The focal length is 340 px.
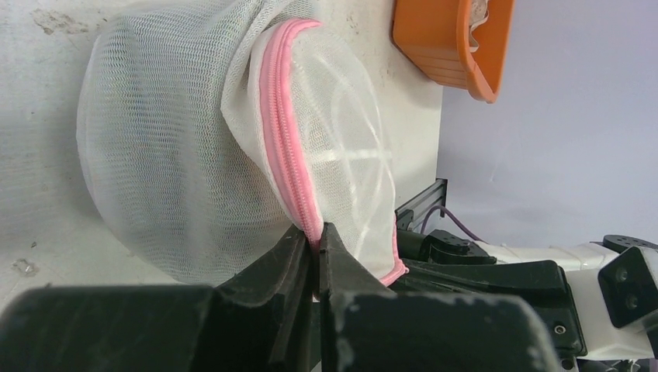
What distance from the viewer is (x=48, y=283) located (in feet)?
0.58

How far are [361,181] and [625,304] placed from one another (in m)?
0.18

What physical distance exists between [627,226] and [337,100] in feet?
2.24

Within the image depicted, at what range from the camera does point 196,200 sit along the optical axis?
5.93 inches

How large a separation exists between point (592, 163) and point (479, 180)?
0.20 meters

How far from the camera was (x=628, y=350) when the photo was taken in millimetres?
200

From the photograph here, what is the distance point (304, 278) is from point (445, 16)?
39.6 cm

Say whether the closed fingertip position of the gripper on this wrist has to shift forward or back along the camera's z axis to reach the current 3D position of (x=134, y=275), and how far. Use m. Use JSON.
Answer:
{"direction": "forward", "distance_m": 0.065}

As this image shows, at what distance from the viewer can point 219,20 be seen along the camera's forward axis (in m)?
0.14

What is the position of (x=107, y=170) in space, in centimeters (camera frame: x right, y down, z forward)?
(-10.3, -0.9, 15.6)

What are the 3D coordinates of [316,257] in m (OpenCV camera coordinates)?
(-0.003, 0.020, 0.100)

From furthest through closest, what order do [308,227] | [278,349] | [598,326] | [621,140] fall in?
[621,140], [598,326], [308,227], [278,349]

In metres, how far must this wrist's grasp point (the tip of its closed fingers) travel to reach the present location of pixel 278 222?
0.02

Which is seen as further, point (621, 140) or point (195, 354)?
point (621, 140)

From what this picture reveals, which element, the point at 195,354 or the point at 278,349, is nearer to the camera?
the point at 195,354

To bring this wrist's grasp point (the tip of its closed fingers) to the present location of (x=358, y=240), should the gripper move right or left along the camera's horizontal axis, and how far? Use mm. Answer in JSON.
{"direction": "right", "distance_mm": 23}

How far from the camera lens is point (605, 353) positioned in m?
0.21

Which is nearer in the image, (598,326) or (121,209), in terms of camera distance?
(121,209)

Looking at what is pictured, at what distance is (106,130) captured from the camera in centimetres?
15.1

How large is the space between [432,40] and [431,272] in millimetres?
298

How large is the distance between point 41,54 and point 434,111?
60.7 centimetres

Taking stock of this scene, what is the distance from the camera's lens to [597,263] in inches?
17.45

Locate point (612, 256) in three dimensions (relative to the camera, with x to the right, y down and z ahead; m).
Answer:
(0.398, 0.092, 0.462)

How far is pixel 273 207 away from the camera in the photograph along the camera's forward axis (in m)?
0.15

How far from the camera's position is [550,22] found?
0.59 meters

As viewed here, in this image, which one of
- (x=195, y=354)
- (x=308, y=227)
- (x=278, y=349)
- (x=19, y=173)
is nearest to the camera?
(x=195, y=354)

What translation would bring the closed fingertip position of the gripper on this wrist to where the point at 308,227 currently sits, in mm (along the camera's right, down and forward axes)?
(-2, -2, -20)
